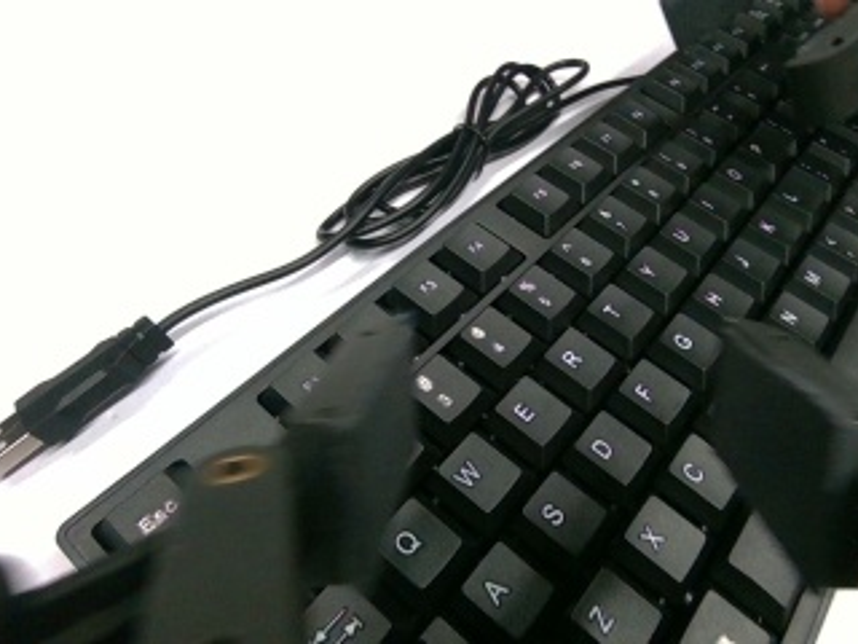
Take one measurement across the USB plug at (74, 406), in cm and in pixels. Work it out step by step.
Physical size ≈ 1.3 cm
Edges: (54, 377), (86, 423)
Apparent size = √((86 − 54)² + (423 − 377)²) = 56 px
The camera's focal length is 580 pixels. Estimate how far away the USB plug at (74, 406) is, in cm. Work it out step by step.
Distance from the camera = focal length × physical size ÷ apparent size = 580 × 1.3 ÷ 56 = 13.5 cm
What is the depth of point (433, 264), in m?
0.16
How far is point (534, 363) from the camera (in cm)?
14.6
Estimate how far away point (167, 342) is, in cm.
14.9
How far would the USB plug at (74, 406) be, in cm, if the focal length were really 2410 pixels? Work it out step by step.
Distance from the camera = focal length × physical size ÷ apparent size = 2410 × 1.3 ÷ 56 = 55.9 cm
